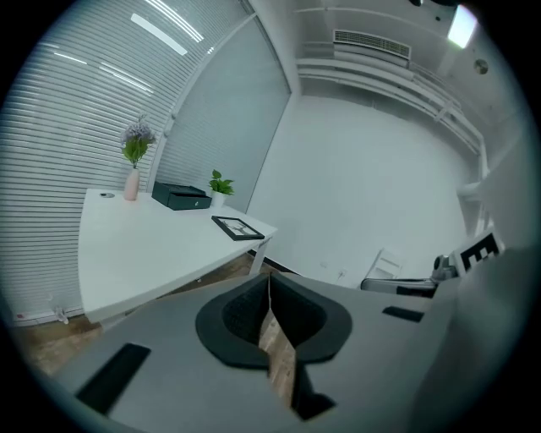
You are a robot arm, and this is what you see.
Tell which is farther away: pixel (208, 204) or pixel (374, 265).
Pixel (374, 265)
Of the potted plant at pixel (221, 184) and pixel (333, 185), is the latter farther from the camera? True or false?
True
State how much farther from the camera pixel (315, 159) is than pixel (242, 245). Use millimetres.
1017 mm
Checking: how far is pixel (344, 205) from my camera right now? Use millimetres.
1321 mm
What's the depth of pixel (181, 260) in this frame? Use millimetres.
214 mm
What's the distance between the potted plant at pixel (221, 184) and pixel (315, 159)? Use millimetres.
1179 mm
I need the actual distance from pixel (333, 185) to pixel (242, 245), not the on-screen one. Use millimetres.
1334 mm
